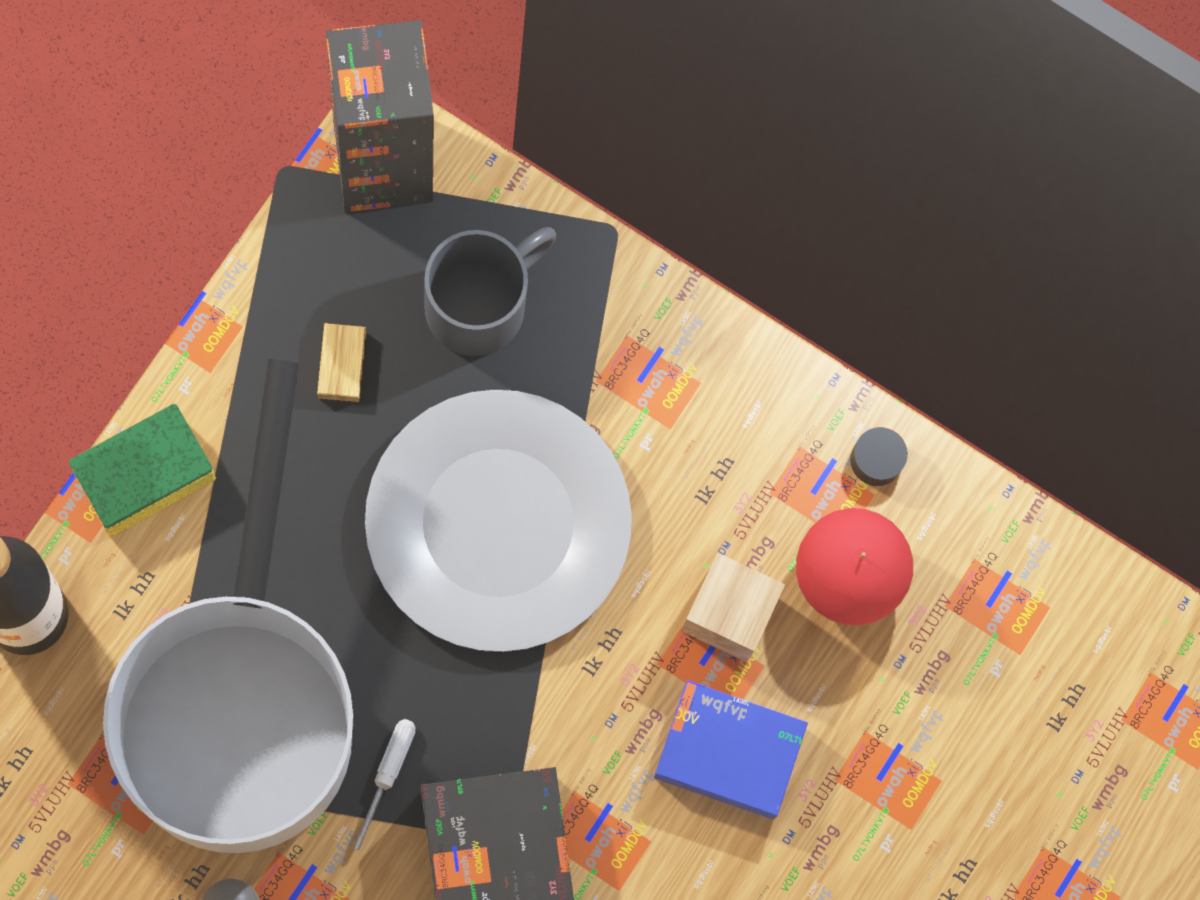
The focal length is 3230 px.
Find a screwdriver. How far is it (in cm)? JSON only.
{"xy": [389, 769], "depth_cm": 228.6}
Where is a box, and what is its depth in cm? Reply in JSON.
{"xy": [382, 114], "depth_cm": 219.1}
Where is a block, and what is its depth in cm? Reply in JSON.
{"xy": [733, 607], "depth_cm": 228.5}
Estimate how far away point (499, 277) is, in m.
2.378
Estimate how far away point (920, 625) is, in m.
2.343
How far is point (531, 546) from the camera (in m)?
2.336
